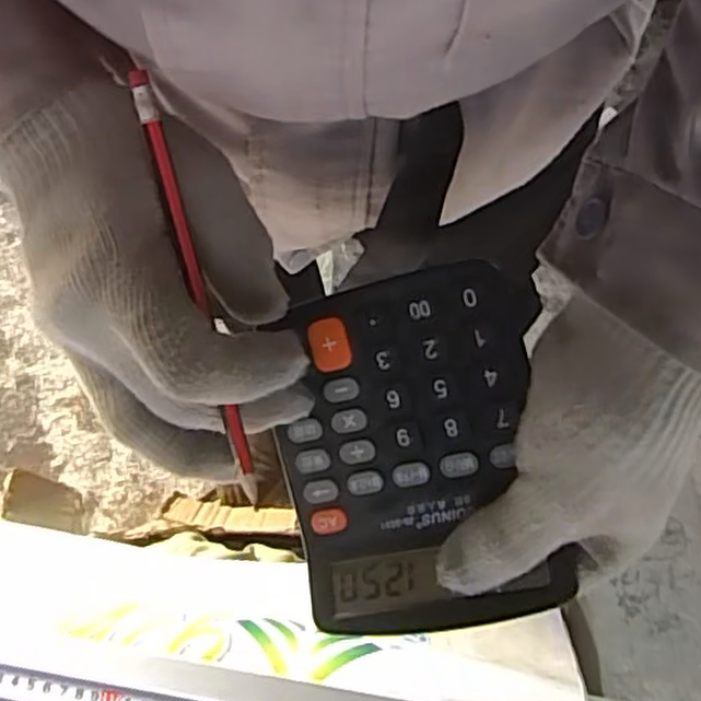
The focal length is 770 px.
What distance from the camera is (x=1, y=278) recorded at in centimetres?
128.9

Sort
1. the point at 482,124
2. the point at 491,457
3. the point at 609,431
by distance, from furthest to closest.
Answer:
the point at 482,124 > the point at 491,457 > the point at 609,431

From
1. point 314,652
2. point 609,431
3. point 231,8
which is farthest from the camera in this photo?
point 314,652

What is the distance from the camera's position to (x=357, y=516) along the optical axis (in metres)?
0.343

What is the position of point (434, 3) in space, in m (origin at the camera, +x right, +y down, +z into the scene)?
(0.021, -0.087, 0.188)

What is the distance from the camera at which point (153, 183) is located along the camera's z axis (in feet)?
0.909

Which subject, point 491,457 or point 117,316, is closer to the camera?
point 117,316

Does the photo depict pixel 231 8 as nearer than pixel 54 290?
Yes

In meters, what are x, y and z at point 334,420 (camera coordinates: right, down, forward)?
(-0.007, 0.030, 0.340)

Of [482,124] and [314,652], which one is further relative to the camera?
[314,652]

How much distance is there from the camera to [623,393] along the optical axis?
26.3 centimetres

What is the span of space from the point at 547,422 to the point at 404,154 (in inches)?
5.89

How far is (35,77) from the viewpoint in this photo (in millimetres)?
280

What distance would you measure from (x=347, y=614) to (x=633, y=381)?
165 millimetres

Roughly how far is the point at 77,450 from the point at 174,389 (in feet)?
3.234

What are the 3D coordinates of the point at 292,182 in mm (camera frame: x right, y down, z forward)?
(-27, -80, 360)

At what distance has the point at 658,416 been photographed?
262 millimetres

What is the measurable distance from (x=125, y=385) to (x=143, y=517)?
90.2 cm

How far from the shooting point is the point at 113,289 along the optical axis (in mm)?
267

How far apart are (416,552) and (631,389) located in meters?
0.125

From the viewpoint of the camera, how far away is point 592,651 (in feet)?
1.912

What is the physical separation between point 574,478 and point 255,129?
0.670ft

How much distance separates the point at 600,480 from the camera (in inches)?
10.68
